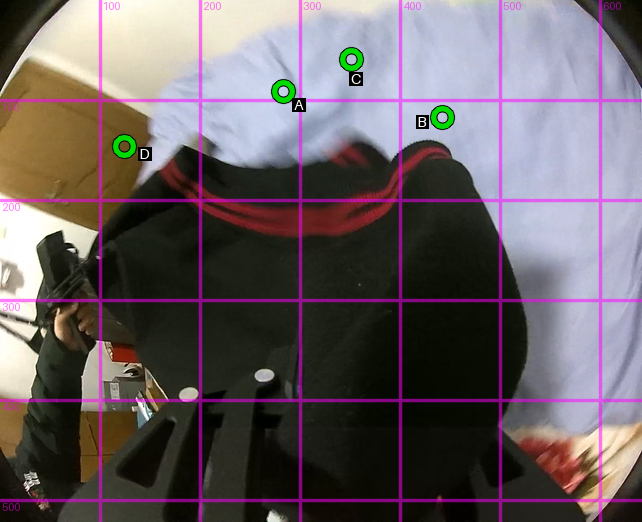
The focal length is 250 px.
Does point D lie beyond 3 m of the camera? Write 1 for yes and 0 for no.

0

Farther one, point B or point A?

Point A, by depth.

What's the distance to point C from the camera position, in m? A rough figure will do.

It's roughly 0.34 m from the lens.

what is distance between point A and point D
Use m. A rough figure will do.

Estimated: 1.53 m.

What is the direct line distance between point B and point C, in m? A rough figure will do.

approx 0.24 m

